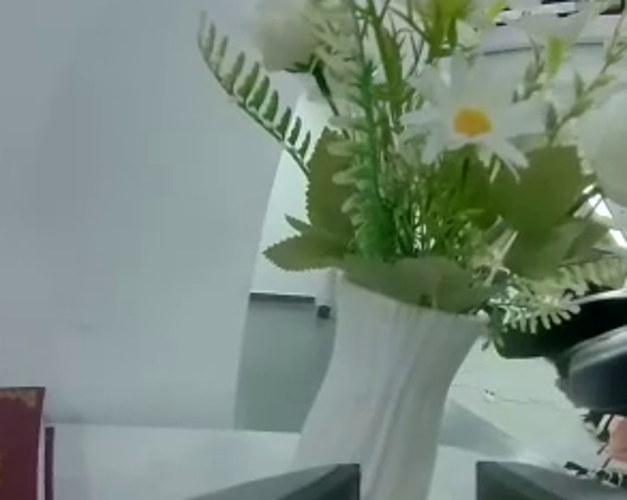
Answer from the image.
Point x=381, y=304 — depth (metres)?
~0.121 metres
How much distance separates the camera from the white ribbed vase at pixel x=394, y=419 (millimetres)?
~120 millimetres
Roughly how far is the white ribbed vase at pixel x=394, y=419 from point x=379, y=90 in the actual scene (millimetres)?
~133 millimetres
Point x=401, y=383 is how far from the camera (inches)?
~4.7 inches
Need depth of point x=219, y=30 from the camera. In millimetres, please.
~315 millimetres
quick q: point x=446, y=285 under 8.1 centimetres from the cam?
no
